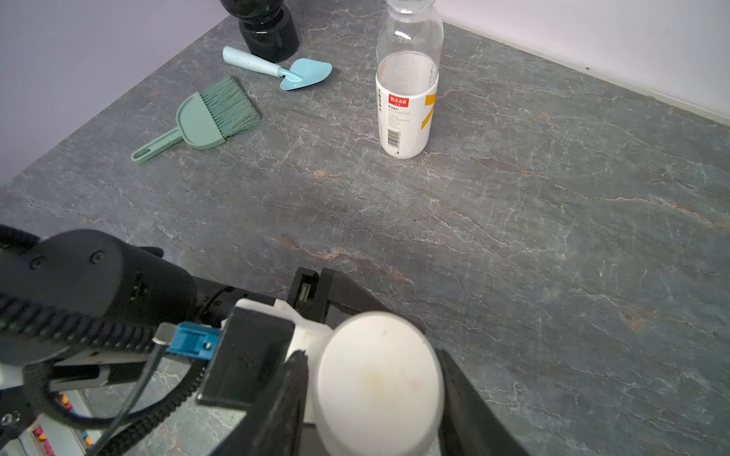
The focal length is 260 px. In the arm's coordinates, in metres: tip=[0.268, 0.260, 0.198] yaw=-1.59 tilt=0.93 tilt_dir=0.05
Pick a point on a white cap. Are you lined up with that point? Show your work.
White cap: at (378, 380)
Where the gripper would land, going straight down: (368, 367)
Offset right in the image ≈ 0.005 m
Offset up in the image ≈ -0.003 m
Image right, in the arm's axes = (cos(yaw), sin(yaw)) = (cos(-1.59), sin(-1.59)) = (-0.019, -1.000)
Image up, in the arm's axes = (-sin(yaw), cos(yaw)) = (1.000, -0.019)
Move = offset right × image right + offset up × image up = 0.005 × (-0.019, -1.000) + (-0.003) × (1.000, -0.019) = (-0.003, -0.005) m
New position = tip + move = (0.268, 0.260) + (-0.003, -0.005) = (0.265, 0.255) m
Length of the move = √((-0.003)² + (-0.005)²) = 0.006 m
Lined up (within 0.02 m)? 0.006 < 0.02, so yes
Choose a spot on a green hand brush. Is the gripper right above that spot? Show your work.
Green hand brush: at (216, 113)
Where the gripper would land, going straight down: (368, 367)
Offset right in the image ≈ -0.259 m
Offset up in the image ≈ 0.327 m
Image right, in the arm's axes = (cos(yaw), sin(yaw)) = (cos(-1.59), sin(-1.59)) = (-0.019, -1.000)
Image up, in the arm's axes = (-sin(yaw), cos(yaw)) = (1.000, -0.019)
Move = offset right × image right + offset up × image up = -0.259 × (-0.019, -1.000) + 0.327 × (1.000, -0.019) = (0.332, 0.253) m
New position = tip + move = (0.268, 0.260) + (0.332, 0.253) = (0.600, 0.513) m
Length of the move = √(0.332² + 0.253²) = 0.417 m
Lined up (within 0.02 m)? 0.417 ≥ 0.02, so no
